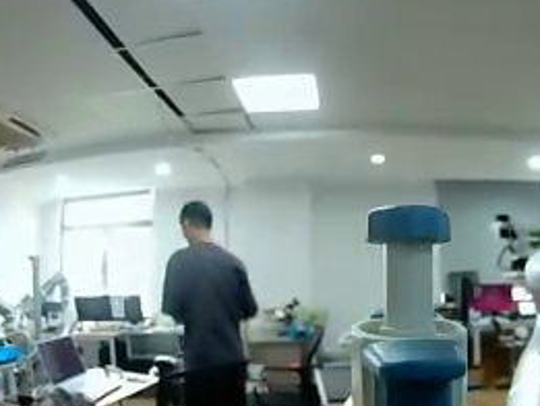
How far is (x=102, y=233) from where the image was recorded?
5879mm

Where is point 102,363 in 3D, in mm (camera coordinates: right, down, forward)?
(-2201, 1843, 4960)

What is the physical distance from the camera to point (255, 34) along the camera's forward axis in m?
2.482

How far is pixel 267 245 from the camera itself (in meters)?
5.373

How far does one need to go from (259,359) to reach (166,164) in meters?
2.248

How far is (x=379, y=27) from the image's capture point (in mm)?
2362

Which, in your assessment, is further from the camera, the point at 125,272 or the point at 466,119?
the point at 125,272

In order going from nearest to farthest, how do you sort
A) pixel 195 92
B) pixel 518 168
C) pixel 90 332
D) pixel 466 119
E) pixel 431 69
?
pixel 431 69
pixel 195 92
pixel 466 119
pixel 518 168
pixel 90 332

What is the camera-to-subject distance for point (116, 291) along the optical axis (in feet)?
18.445

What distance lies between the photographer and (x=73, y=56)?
2546 mm

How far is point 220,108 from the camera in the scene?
140.16 inches

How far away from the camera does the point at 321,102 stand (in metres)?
3.485

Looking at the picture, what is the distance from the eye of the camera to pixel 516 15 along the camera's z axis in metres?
2.015

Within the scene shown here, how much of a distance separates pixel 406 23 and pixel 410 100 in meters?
1.118

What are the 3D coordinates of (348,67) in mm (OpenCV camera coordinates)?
(491, -930, 2876)

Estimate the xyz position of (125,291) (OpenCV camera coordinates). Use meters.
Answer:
(-1.986, 1.080, 5.594)

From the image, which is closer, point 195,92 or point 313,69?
point 313,69

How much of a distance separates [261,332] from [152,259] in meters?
2.173

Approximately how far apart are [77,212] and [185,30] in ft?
14.642

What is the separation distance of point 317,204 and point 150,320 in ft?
8.482

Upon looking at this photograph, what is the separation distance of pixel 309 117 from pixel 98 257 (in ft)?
12.130

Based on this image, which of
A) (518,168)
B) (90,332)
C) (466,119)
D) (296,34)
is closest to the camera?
(296,34)

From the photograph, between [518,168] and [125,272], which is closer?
[518,168]
